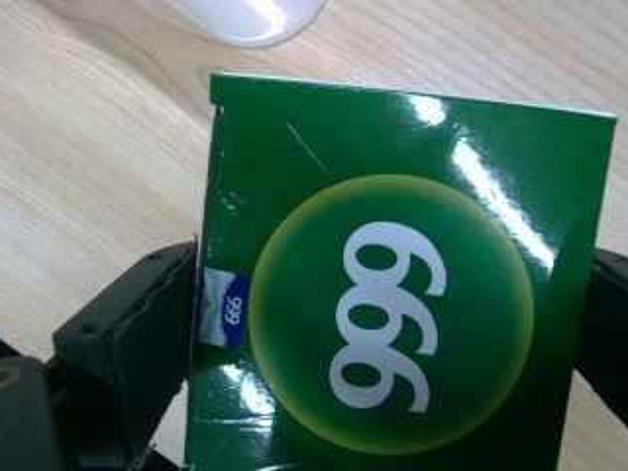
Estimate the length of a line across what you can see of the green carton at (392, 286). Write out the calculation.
True size ~ 6.8 cm
Opposite edges: (197, 271), (584, 302)
Size in pixels = sqrt((584 - 197)**2 + (302 - 271)**2) = 388 px
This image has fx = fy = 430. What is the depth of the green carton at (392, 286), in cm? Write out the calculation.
Depth = focal length * true size / size in pixels = 430 * 6.8 / 388 = 7.5 cm
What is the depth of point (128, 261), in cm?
16.4
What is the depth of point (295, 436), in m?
0.08
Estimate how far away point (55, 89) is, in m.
0.16
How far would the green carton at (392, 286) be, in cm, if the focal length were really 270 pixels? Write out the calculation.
Depth = focal length * true size / size in pixels = 270 * 6.8 / 388 = 4.7 cm
